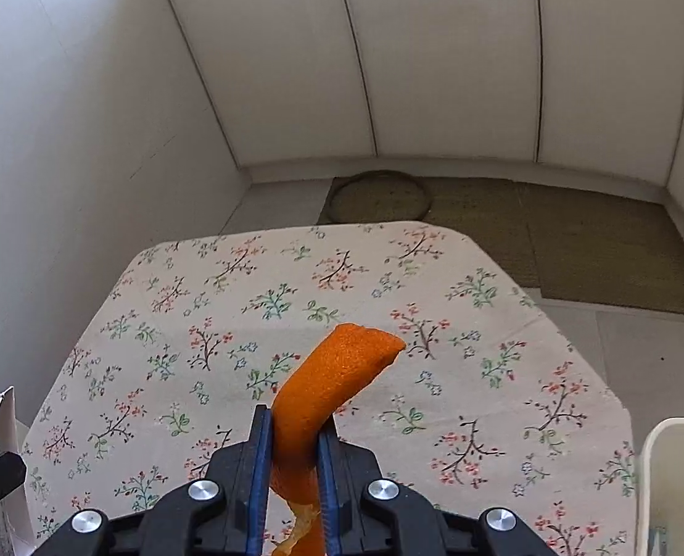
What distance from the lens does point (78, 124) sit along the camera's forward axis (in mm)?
521

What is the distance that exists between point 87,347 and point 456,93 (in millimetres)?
856

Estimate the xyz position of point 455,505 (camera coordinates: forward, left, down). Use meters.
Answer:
(0.226, -0.086, 0.156)

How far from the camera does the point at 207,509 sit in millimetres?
64

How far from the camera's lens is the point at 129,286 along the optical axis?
1.523ft

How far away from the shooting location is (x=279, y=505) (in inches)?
9.66

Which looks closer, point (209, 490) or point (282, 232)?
point (209, 490)

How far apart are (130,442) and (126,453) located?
0.042 feet

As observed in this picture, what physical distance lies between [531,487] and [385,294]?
22.1cm

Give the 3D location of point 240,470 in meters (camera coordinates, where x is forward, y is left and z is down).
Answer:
(0.080, 0.023, 0.045)

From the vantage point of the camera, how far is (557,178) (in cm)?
86.5

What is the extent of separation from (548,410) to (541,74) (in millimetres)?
745

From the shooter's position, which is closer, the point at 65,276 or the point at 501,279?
the point at 501,279

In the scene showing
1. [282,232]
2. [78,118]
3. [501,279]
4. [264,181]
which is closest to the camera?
[501,279]

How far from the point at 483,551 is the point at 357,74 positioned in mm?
896

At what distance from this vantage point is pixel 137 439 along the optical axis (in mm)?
298

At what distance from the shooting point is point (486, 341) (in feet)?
1.047

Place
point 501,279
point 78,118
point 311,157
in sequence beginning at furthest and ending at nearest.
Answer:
point 311,157, point 78,118, point 501,279

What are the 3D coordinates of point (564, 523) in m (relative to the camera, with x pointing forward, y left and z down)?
(0.196, -0.169, 0.165)

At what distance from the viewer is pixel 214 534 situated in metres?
0.060

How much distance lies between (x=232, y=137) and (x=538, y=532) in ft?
3.482

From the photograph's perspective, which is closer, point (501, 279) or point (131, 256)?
point (501, 279)

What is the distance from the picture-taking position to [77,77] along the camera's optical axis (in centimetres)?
49.7
